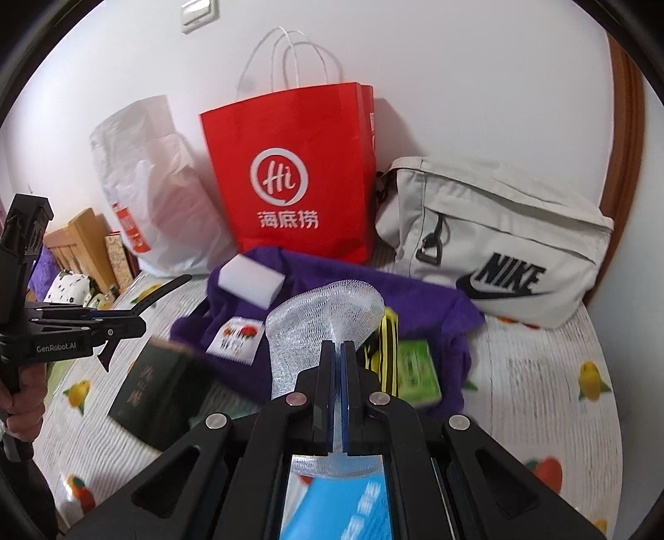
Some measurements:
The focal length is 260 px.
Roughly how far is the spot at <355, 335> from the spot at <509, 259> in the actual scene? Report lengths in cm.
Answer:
23.2 cm
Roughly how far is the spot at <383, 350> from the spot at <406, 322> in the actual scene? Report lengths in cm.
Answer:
11.2 cm
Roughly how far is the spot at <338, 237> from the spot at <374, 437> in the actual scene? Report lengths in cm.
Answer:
31.5 cm
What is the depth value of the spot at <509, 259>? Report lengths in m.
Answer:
0.251 m
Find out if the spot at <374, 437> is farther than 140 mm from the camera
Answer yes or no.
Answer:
No
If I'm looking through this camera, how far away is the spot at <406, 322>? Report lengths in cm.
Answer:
30.4 cm
